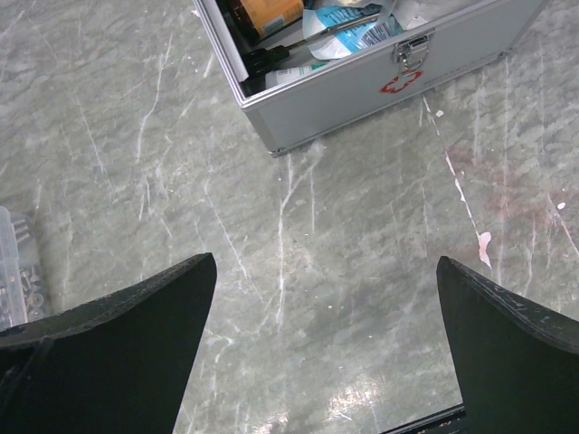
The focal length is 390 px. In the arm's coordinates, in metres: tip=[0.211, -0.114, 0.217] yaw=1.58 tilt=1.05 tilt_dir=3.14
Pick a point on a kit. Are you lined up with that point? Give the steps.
Kit: at (356, 86)
Going straight down, the gripper lands at: (329, 276)
Gap right in the image ≈ 0.019 m
Gap up in the image ≈ 0.141 m
Image right, in the arm's axes = (cos(yaw), sin(yaw)) = (cos(1.58), sin(1.58)) = (-0.009, 1.000)
Image up, in the arm's axes = (-sin(yaw), cos(yaw)) = (-1.000, -0.009)
Move = gap right × image right + gap up × image up = 0.019 × (-0.009, 1.000) + 0.141 × (-1.000, -0.009) = (-0.141, 0.018) m
Goal = tip + move = (0.211, -0.114) + (-0.141, 0.018) = (0.070, -0.096) m
Distance to move = √((-0.141)² + 0.018²) = 0.142 m
Lined up (within 0.02 m)? 0.142 ≥ 0.02, so no
